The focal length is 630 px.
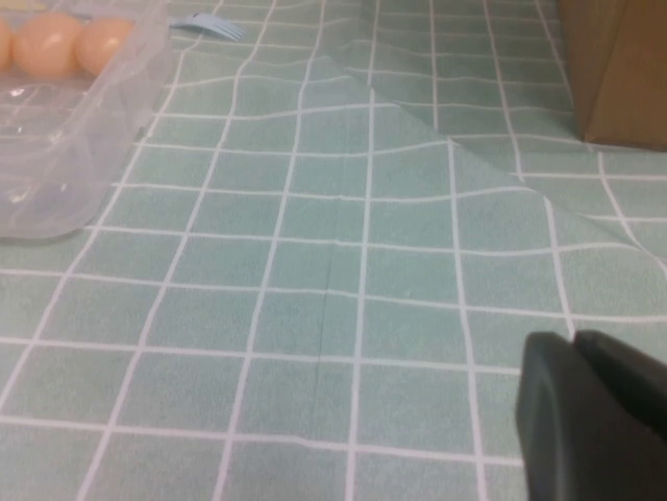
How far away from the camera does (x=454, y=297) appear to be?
295 millimetres

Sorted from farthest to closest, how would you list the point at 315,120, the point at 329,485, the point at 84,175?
the point at 315,120 → the point at 84,175 → the point at 329,485

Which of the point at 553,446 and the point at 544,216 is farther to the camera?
the point at 544,216

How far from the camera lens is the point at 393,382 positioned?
0.261 m

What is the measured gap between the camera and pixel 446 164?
1.226ft

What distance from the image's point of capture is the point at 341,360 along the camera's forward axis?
269mm

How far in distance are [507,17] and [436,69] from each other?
0.398 feet

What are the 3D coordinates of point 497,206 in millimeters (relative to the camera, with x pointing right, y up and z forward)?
(94, 28, 344)

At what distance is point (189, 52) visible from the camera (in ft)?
1.595

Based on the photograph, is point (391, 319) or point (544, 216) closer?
point (391, 319)

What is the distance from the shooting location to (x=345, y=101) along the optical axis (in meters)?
0.430

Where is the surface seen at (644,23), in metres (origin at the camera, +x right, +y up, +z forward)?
(0.170, 0.125, 0.338)

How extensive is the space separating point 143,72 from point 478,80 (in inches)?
9.25

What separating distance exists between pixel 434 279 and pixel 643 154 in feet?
0.588

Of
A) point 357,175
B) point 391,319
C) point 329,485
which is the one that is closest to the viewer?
point 329,485

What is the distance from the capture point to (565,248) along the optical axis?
31.8cm

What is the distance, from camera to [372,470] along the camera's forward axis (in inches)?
9.15

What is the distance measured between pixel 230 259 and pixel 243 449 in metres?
0.108

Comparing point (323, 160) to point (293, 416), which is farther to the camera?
point (323, 160)

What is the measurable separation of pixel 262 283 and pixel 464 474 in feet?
0.421

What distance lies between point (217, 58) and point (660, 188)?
317mm

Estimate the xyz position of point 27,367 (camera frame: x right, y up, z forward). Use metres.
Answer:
(-0.126, -0.047, 0.269)

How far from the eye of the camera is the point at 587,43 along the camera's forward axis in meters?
0.412
